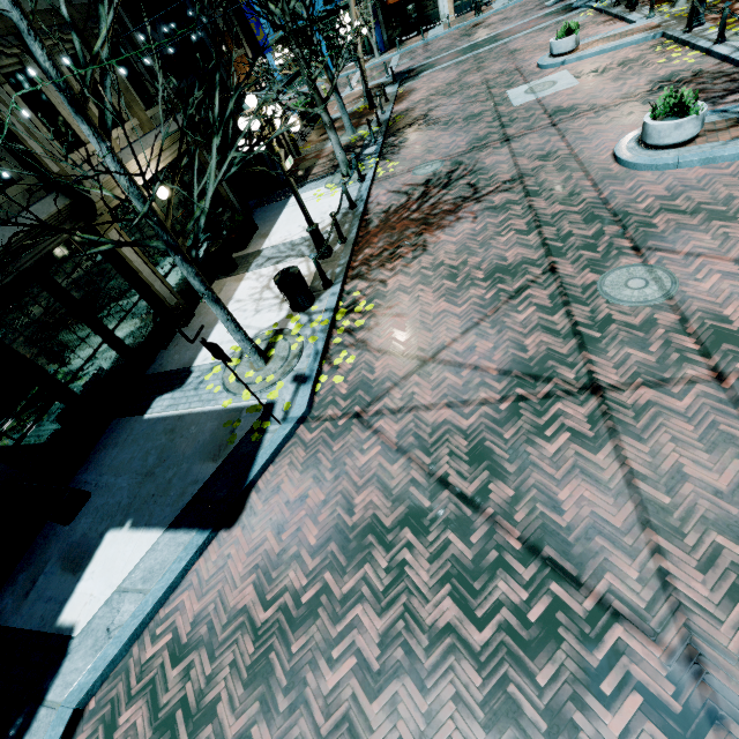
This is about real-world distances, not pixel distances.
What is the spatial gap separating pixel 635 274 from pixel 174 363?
948cm

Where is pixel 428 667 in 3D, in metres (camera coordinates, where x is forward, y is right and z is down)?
(3.57, 0.57, 2.89)

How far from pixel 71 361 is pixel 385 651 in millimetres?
7850

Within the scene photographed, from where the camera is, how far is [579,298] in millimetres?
6035

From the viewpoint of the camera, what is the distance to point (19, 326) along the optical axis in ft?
22.2

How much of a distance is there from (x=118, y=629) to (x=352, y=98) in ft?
89.6

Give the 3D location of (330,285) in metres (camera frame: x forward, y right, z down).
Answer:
(8.66, -0.91, -1.96)

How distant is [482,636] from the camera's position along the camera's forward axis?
3590 mm

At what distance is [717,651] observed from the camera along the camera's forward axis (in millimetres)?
3018

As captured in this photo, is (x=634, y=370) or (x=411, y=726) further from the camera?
(x=634, y=370)

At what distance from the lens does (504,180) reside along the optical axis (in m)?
9.55

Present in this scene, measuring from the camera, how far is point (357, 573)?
172 inches

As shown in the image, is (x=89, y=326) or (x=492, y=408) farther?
(x=89, y=326)

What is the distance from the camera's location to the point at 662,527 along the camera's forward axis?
3682 millimetres

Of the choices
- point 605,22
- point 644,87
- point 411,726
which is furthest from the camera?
point 605,22

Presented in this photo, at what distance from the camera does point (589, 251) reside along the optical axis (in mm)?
6699

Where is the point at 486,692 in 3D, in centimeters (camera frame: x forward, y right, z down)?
(332, 105, 290)

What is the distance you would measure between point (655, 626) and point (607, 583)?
42 centimetres

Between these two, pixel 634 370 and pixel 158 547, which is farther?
pixel 158 547

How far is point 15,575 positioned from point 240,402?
4.41 metres

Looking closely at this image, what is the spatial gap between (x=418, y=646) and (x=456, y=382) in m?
3.39

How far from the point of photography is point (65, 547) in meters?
6.05

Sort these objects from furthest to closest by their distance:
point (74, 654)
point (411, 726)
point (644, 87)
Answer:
point (644, 87) > point (74, 654) > point (411, 726)
